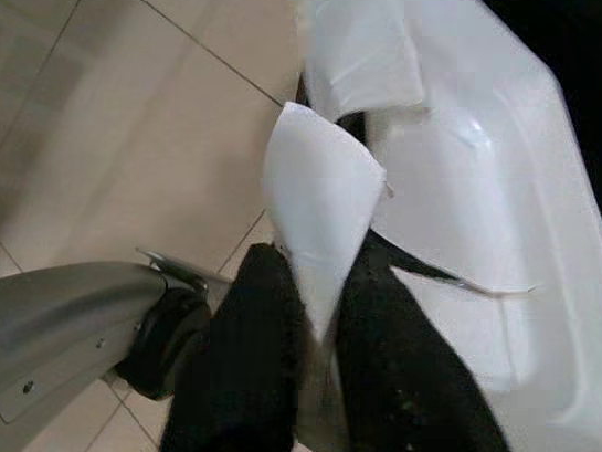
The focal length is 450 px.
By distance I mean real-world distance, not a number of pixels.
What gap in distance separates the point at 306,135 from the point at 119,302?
9.71 inches

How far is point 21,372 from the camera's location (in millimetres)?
216

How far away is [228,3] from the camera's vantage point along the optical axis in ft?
2.37

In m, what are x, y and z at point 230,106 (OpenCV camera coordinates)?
(-0.117, -0.196, 0.724)

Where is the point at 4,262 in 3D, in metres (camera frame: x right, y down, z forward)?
(-0.638, 0.078, 0.918)

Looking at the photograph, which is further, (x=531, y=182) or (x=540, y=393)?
(x=531, y=182)

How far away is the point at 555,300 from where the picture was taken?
0.18m

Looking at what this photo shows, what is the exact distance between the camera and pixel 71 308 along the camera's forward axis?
0.829ft

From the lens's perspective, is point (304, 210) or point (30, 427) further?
point (30, 427)

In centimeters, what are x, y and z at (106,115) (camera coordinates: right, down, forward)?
(-36.9, -21.0, 82.0)

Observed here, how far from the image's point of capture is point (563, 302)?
18.2 centimetres

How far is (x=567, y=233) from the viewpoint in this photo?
194 millimetres

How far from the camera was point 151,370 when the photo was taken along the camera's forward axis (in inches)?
12.36

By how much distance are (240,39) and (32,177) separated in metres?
0.53

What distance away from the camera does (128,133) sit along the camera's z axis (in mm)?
802

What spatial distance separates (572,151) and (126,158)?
2.457 feet

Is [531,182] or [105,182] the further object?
[105,182]

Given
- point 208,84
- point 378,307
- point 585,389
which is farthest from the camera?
point 208,84

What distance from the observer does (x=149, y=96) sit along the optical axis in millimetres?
787

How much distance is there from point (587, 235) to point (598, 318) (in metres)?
0.04

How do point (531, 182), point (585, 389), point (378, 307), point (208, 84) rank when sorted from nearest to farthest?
point (378, 307)
point (585, 389)
point (531, 182)
point (208, 84)

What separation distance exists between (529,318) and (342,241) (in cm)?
13.7
